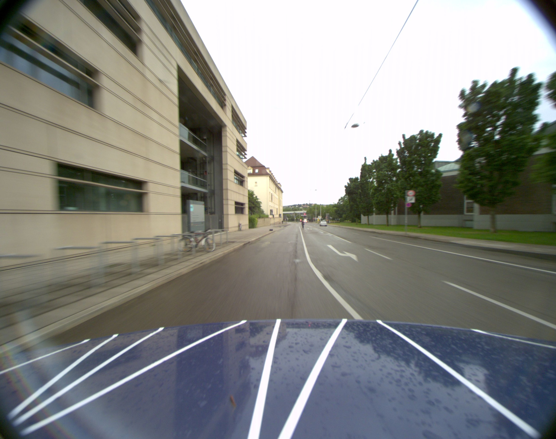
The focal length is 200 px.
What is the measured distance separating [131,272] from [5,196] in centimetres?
429

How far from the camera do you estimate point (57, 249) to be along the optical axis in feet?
22.1

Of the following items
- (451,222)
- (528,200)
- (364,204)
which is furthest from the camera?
(364,204)

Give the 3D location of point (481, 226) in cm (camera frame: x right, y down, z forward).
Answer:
(2390, 53, 2306)

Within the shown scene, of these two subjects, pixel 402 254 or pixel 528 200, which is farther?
pixel 528 200

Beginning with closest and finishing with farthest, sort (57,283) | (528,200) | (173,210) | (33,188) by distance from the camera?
(57,283), (33,188), (173,210), (528,200)

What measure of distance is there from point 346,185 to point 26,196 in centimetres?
6066

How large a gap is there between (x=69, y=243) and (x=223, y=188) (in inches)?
663

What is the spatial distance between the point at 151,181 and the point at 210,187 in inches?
581

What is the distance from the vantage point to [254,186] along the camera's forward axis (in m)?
66.3

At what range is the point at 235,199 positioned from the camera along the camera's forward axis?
25656mm

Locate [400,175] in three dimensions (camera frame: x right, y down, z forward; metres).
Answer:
(18.70, -7.14, 30.07)

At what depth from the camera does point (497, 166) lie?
16549mm

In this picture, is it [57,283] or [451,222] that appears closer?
[57,283]

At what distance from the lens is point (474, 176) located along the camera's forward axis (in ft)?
57.9

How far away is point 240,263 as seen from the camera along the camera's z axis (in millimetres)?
7653

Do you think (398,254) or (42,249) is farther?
(398,254)

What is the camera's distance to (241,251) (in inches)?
426

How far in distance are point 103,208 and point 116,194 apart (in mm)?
911

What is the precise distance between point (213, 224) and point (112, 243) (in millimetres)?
11550

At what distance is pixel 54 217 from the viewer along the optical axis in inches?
267

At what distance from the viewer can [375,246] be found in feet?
39.4

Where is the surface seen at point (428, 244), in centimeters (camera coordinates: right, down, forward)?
(1018, 155, 1330)
